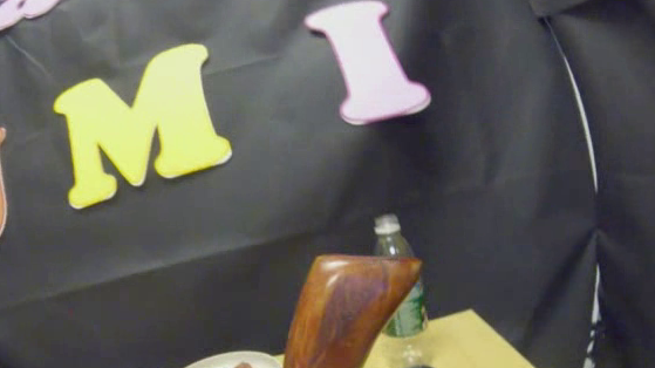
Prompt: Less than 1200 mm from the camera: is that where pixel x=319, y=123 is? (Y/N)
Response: Y

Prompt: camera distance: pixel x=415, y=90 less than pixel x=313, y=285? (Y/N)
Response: N

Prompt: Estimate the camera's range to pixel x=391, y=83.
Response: 684 mm

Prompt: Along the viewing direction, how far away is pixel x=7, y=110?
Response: 623 mm

